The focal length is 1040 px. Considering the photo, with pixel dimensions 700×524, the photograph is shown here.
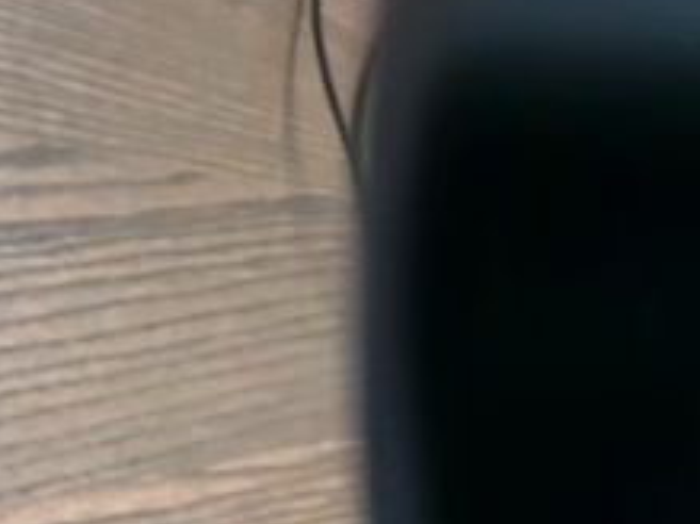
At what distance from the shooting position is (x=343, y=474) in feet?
1.67

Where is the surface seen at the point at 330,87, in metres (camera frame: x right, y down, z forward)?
(-0.007, -0.087, 0.544)

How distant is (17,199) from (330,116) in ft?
0.66

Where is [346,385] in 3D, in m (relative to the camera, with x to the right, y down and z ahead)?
(0.001, 0.060, 0.521)

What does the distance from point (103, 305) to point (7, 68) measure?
8.5 centimetres

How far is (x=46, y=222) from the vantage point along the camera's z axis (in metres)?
0.38

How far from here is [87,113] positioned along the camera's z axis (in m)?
0.41

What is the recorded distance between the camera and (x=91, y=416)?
38.7 cm

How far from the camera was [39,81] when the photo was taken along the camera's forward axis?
15.26 inches

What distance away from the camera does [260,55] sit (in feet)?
1.64

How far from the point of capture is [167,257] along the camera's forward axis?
430mm

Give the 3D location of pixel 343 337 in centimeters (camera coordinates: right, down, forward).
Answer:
(-0.1, 3.7, 52.4)

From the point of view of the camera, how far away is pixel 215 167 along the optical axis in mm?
462

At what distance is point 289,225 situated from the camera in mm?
501
